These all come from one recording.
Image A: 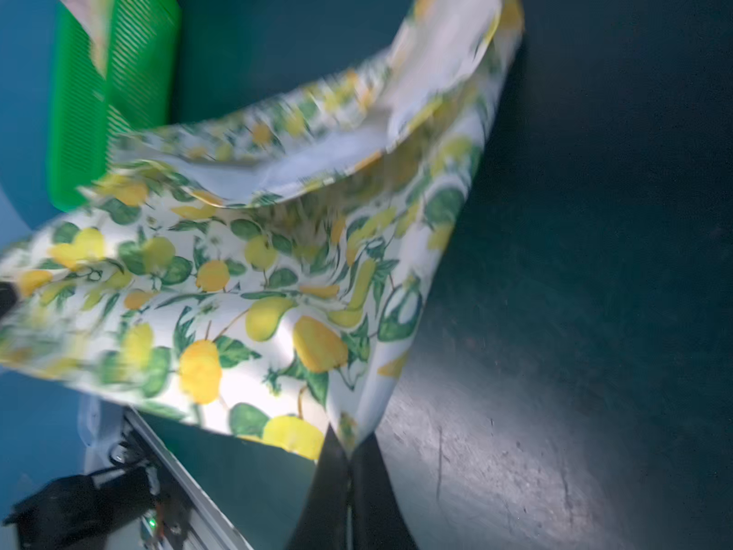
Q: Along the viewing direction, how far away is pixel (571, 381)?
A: 199 millimetres
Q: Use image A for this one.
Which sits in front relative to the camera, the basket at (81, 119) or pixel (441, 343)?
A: pixel (441, 343)
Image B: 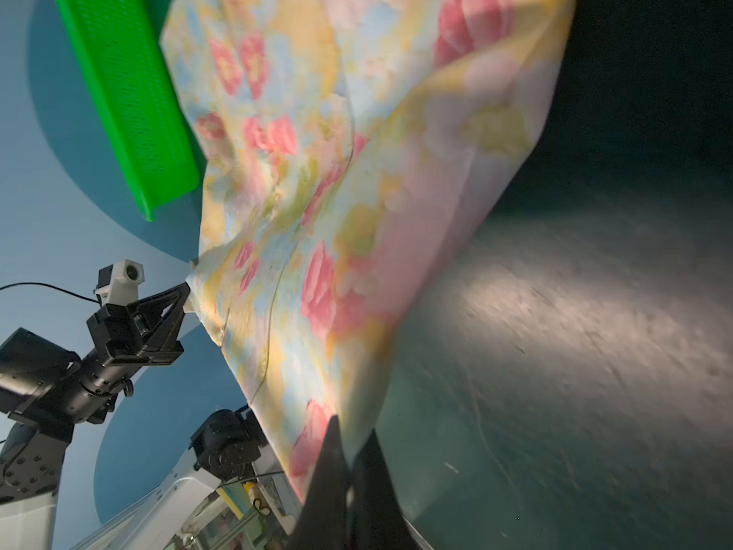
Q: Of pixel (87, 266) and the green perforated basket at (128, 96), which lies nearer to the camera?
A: the green perforated basket at (128, 96)
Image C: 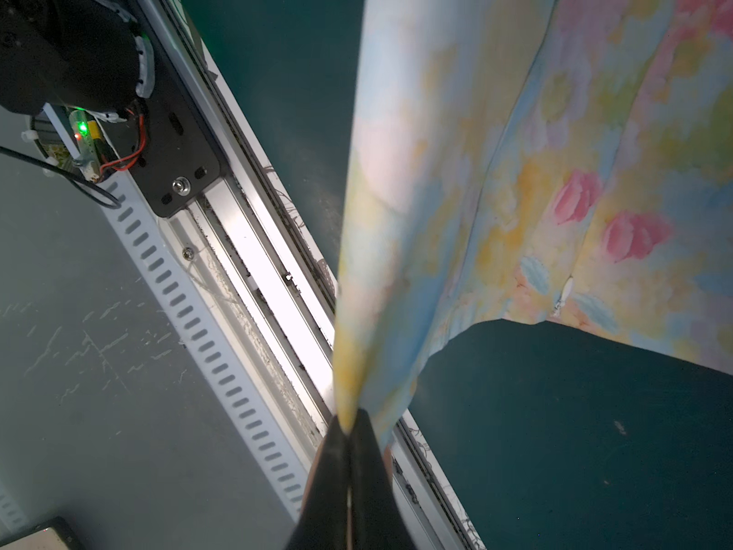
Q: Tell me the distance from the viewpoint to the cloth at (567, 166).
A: 183 millimetres
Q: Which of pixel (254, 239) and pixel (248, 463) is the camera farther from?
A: pixel (248, 463)
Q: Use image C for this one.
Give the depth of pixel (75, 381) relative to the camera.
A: 289 millimetres
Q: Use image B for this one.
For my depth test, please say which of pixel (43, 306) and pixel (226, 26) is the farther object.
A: pixel (43, 306)
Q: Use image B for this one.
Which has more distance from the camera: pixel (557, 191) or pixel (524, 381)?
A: pixel (524, 381)
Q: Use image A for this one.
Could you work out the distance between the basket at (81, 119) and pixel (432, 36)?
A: 622 millimetres
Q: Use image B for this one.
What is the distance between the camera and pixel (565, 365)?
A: 141 millimetres
